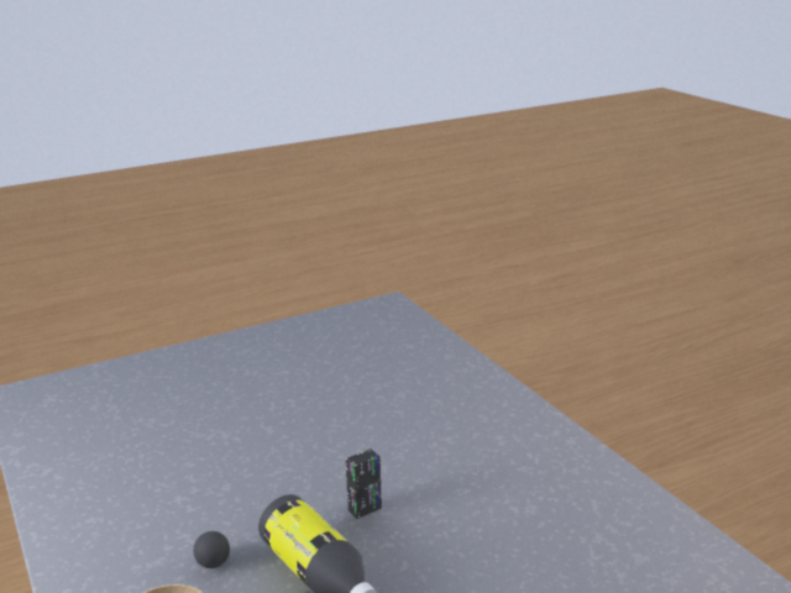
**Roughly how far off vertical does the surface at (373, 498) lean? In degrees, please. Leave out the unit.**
0

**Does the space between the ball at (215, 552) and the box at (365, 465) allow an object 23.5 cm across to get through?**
nope

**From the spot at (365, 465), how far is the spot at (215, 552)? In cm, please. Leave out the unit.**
20.6

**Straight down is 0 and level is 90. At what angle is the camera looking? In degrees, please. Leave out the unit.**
66

